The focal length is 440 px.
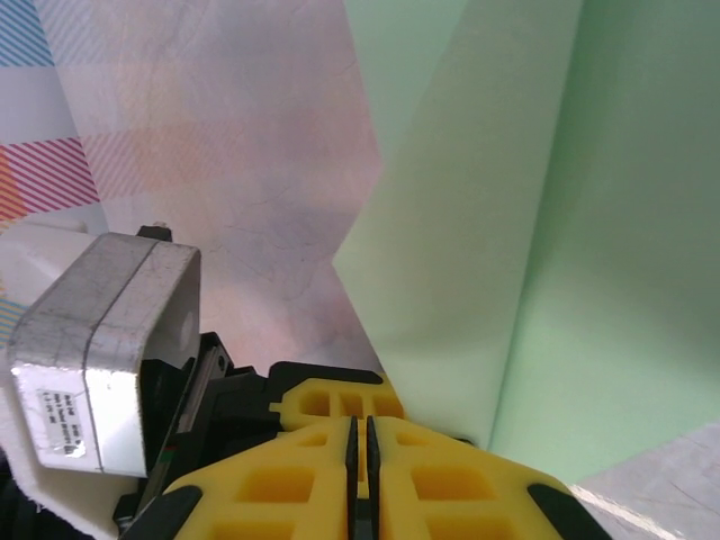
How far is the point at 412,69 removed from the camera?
0.405 feet

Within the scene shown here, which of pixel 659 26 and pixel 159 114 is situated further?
pixel 159 114

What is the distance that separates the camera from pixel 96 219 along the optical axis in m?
0.59

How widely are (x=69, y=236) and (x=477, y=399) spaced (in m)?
0.12

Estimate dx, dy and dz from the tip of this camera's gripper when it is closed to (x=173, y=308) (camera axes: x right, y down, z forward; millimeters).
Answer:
(-41, -27, 5)

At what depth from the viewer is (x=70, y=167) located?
569 millimetres

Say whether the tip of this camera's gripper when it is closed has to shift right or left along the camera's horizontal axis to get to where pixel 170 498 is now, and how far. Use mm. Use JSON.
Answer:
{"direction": "left", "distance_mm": 27}

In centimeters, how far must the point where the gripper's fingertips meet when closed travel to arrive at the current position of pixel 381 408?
5.2

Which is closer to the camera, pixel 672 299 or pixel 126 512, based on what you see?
pixel 672 299

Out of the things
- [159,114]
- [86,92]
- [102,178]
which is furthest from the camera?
[102,178]

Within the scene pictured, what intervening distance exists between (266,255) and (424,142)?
14.9 cm

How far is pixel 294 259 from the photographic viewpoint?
21.0 centimetres

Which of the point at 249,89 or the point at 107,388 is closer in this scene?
the point at 107,388

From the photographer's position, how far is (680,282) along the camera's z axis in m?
0.09

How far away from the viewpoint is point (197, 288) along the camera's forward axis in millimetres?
115

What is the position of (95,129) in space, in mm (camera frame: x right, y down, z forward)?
(-269, -147, 454)

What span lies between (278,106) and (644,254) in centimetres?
14.3

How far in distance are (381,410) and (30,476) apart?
3.66 inches

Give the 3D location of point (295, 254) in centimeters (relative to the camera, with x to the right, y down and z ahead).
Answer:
(-2.8, -0.8, 20.8)

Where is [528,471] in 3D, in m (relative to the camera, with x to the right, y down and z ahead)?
(0.026, 0.030, 0.065)

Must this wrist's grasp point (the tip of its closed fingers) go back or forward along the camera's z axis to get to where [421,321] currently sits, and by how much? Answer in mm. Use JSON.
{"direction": "forward", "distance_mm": 24}

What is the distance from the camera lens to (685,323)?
90 millimetres

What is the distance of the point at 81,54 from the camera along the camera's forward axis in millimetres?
399

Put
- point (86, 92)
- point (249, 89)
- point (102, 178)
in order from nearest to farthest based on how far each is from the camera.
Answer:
point (249, 89)
point (86, 92)
point (102, 178)

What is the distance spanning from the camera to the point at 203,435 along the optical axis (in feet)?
0.44

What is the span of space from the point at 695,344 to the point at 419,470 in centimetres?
6.7
